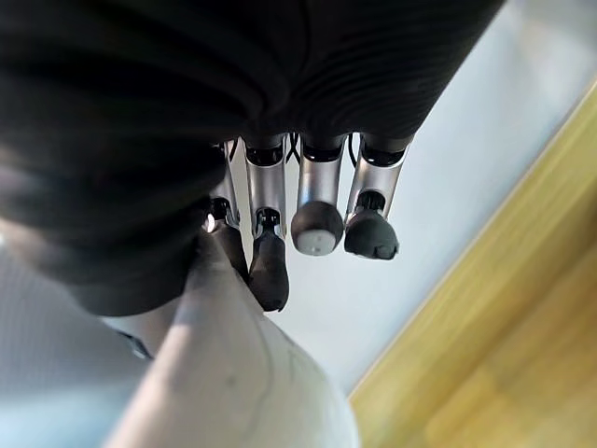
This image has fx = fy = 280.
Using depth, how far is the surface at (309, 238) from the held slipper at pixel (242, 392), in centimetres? They're about 7 cm apart.
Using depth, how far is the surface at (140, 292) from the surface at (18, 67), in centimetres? They're about 4 cm apart.
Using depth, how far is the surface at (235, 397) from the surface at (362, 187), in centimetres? They're about 9 cm apart.
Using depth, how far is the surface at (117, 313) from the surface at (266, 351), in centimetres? They're about 4 cm apart.
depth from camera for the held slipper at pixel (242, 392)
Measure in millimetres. Around 64 mm.
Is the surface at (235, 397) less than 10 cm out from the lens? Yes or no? Yes.
